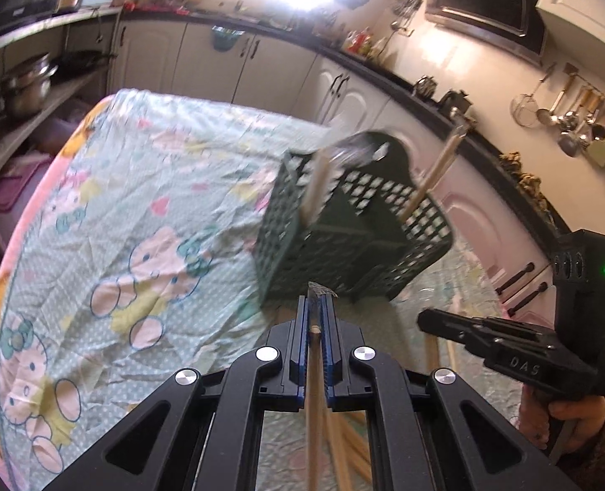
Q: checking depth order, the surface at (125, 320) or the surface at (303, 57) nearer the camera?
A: the surface at (125, 320)
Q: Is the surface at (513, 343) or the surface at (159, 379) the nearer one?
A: the surface at (513, 343)
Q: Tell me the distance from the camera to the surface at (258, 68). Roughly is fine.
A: ~129 centimeters
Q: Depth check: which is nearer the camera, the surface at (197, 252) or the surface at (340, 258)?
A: the surface at (340, 258)
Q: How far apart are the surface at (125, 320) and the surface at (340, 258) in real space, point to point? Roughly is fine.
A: ~19 centimeters
